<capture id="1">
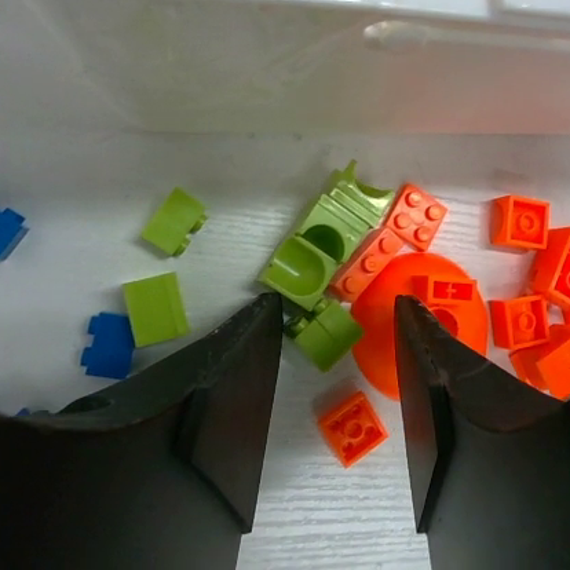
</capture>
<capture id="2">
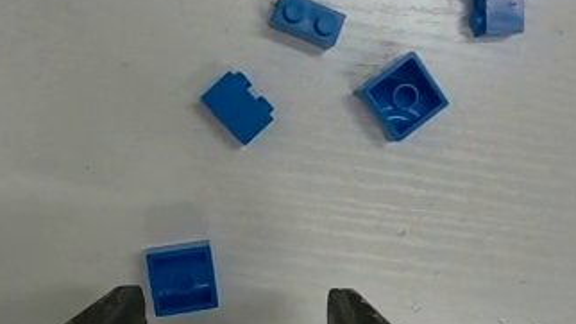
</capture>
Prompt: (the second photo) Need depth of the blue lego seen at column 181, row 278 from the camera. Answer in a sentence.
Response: It's about 172 millimetres away.

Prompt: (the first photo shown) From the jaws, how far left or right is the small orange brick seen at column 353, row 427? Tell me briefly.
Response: Roughly 2 millimetres right.

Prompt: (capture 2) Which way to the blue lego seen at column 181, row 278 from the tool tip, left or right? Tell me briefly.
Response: My answer: left.

